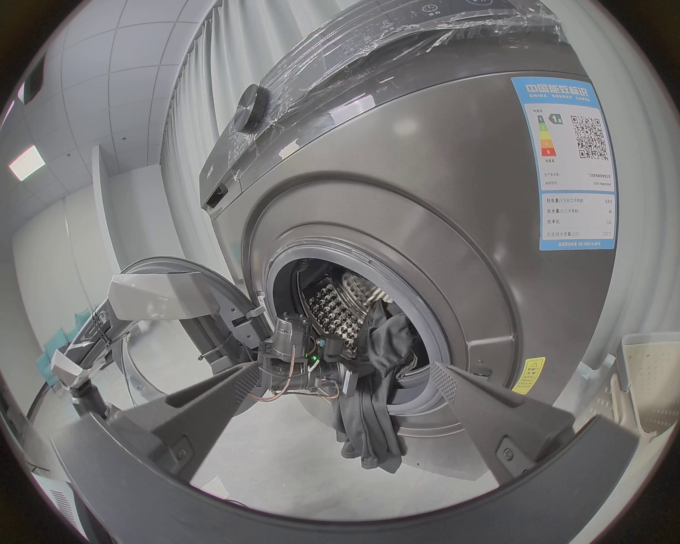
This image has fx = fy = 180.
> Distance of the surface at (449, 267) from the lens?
13.1 centimeters
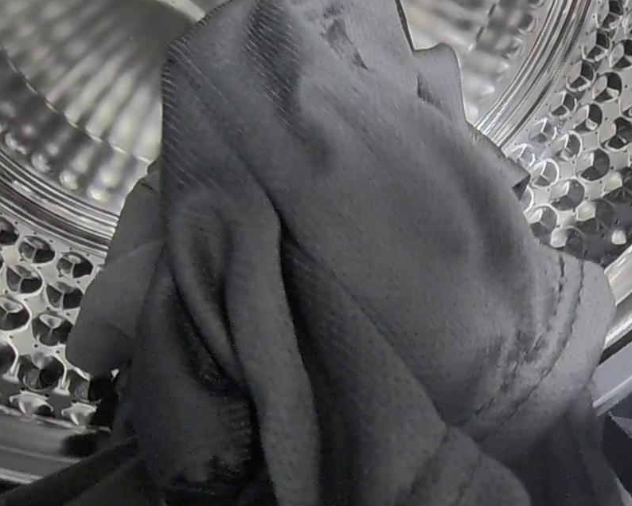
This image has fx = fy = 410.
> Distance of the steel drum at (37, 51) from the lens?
21.6 centimeters
